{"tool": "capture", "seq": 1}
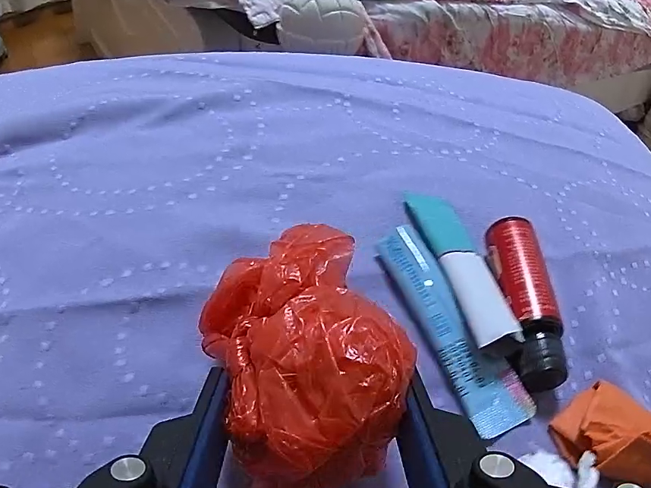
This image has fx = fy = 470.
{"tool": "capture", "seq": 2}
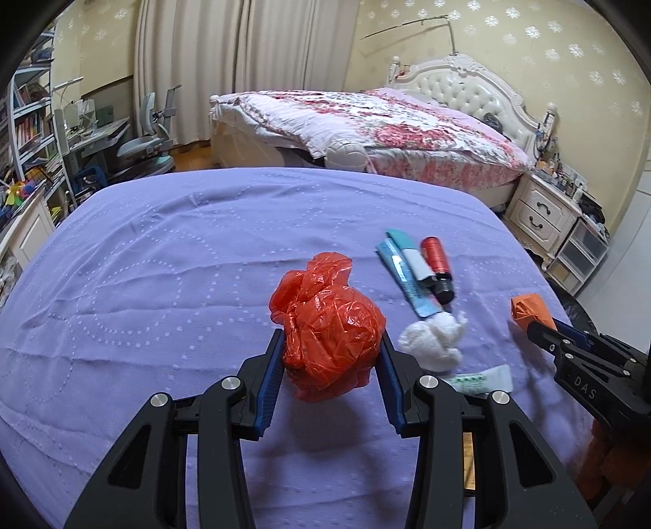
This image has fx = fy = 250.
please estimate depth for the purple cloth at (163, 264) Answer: ~19.9 cm.
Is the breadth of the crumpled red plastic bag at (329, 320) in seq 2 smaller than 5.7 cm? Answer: Yes.
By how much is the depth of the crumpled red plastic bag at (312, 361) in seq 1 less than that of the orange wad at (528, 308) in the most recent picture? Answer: 6.7 cm.
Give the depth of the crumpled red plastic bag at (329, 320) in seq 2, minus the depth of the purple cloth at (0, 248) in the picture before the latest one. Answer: -7.2 cm.
